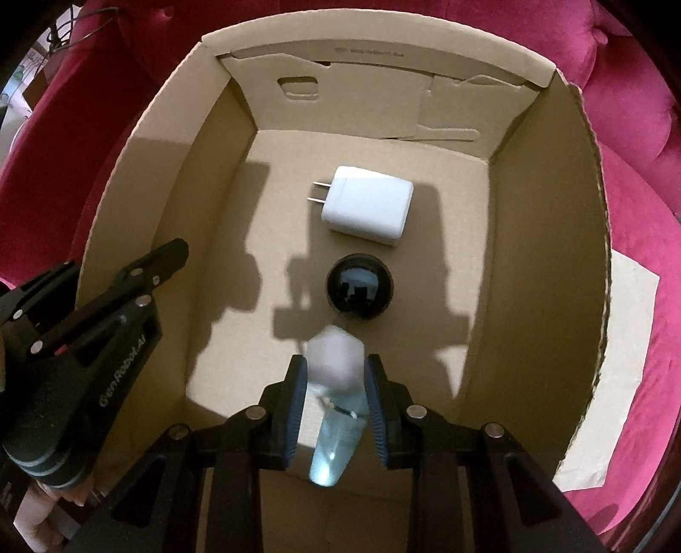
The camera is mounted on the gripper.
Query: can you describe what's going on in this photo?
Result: a black gripper is reaching into an open cardboard box, with its jaws around a small item that has a whitish top and a pale blue lower part. a white plug adapter and a shiny black object are also in the box. the box is sitting on pinkish-red tufted upholstery, and another black gripper is visible on the left.
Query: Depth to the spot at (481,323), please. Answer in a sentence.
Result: The depth is 16.1 centimeters.
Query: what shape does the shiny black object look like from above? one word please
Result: round
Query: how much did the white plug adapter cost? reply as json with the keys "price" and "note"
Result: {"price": null, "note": "can't tell the price from the photo"}
